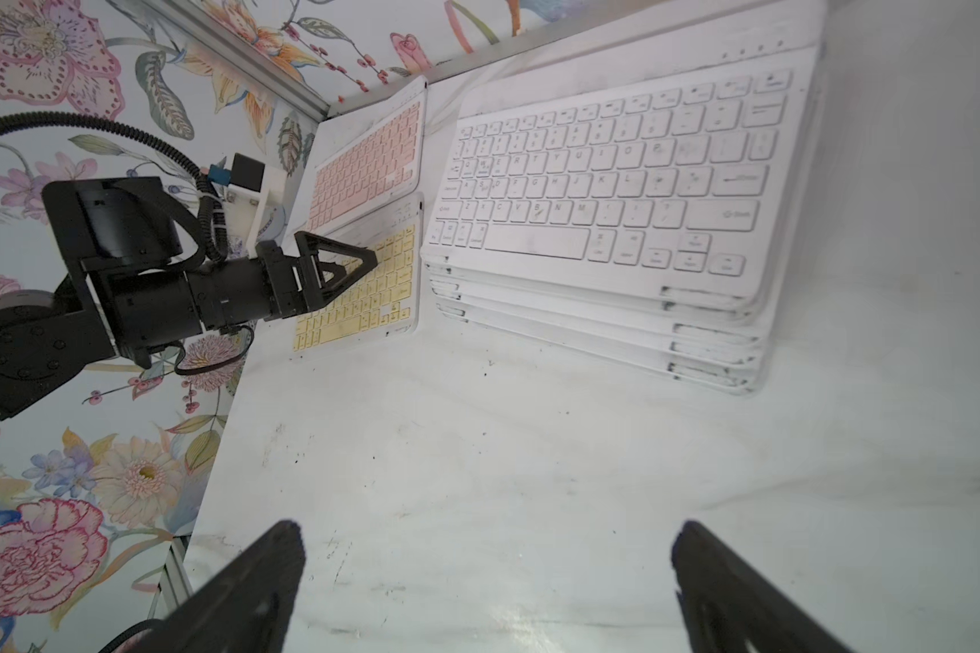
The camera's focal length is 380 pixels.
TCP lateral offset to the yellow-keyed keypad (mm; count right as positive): -134
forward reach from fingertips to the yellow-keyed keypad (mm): 335
